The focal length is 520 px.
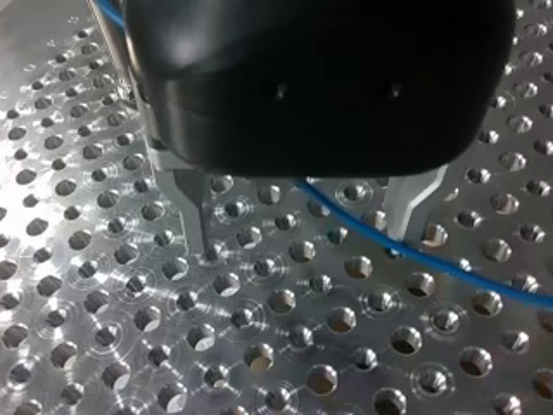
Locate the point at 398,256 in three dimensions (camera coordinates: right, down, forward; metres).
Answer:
(0.041, 0.017, 0.177)

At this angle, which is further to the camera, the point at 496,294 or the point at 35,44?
the point at 35,44

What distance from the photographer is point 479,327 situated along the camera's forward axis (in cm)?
16.0

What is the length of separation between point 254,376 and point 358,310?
0.127ft

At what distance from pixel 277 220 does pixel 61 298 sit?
0.264ft

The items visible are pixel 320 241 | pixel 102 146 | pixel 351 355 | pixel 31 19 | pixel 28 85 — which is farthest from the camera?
pixel 31 19

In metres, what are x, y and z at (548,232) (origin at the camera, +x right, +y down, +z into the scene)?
(0.090, 0.008, 0.178)

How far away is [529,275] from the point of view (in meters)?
0.17

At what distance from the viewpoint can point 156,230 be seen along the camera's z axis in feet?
0.64

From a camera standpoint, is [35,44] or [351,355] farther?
[35,44]

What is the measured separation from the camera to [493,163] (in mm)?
197

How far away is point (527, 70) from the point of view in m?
0.22

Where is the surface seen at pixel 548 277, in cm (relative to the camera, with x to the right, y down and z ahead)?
(8.6, 2.2, 16.8)

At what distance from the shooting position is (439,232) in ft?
0.60

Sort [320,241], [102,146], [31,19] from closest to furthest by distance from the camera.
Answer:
[320,241] < [102,146] < [31,19]

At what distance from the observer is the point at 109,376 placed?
6.37 inches

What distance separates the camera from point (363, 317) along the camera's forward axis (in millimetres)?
166

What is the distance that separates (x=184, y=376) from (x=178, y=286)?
0.104 ft

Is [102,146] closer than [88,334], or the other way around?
[88,334]

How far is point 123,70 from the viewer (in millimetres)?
227

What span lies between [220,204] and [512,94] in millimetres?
126

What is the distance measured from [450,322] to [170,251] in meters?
0.10

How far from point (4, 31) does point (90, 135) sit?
0.11 meters
